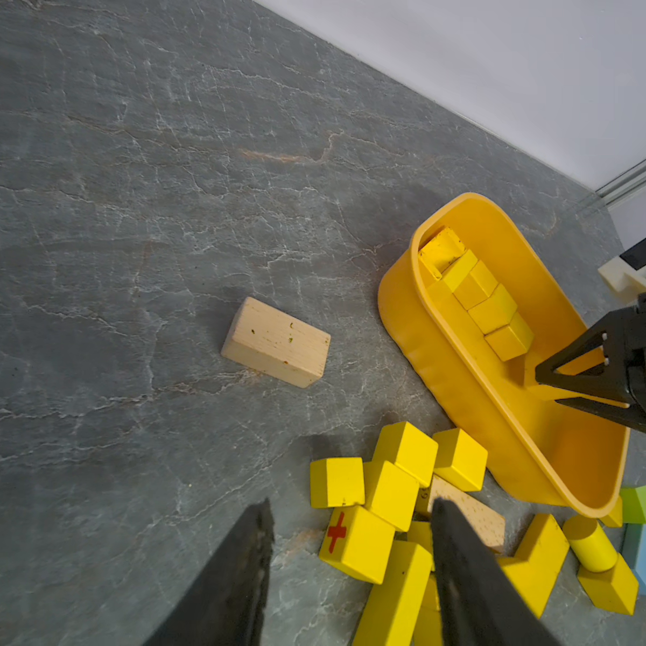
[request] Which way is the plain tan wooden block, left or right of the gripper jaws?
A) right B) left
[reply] B
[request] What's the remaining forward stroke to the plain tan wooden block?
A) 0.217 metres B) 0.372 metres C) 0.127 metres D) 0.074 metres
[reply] C
